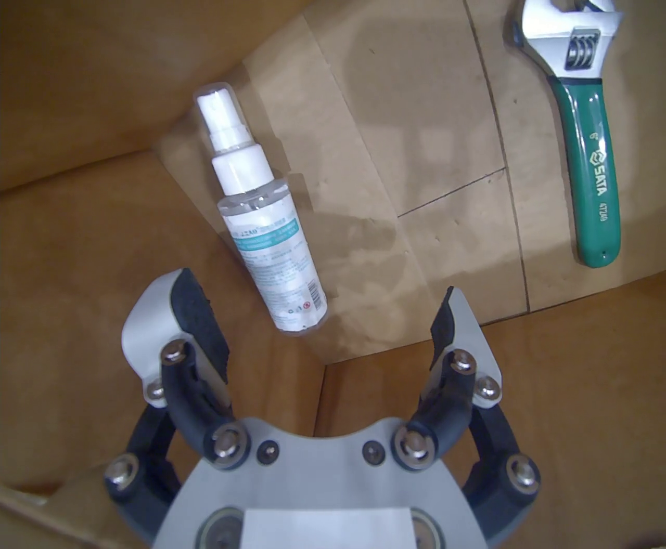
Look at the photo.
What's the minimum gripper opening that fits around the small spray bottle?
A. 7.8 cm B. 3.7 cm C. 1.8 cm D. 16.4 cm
B.
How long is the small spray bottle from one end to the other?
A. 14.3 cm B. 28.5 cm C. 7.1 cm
A.
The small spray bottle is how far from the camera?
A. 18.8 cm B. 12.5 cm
B.
